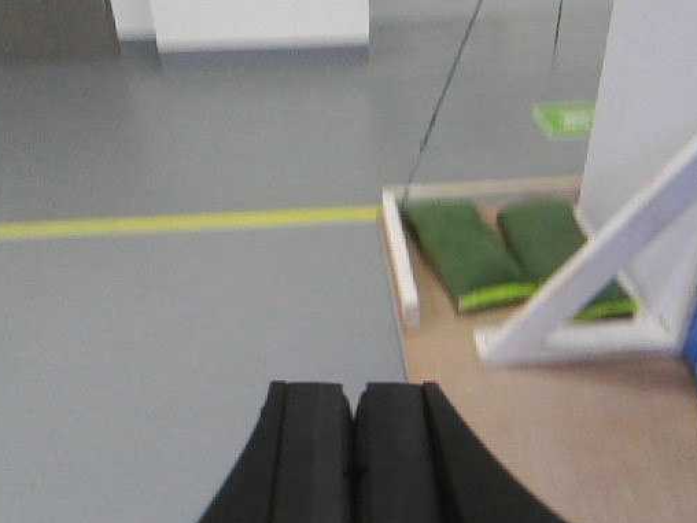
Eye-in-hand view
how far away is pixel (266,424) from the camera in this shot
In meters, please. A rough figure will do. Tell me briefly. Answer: The depth is 0.1 m.
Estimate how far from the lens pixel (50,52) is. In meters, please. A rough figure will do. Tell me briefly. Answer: 3.3 m.
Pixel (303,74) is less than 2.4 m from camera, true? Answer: No
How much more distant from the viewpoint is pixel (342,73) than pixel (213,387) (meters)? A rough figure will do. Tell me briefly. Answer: The gap is 1.6 m.
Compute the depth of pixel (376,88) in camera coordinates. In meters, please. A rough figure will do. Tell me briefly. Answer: Approximately 2.8 m.
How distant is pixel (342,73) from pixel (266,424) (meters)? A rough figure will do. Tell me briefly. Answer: I'd say 3.0 m.
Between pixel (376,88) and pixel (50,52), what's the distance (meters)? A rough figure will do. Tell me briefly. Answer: It's about 1.7 m.
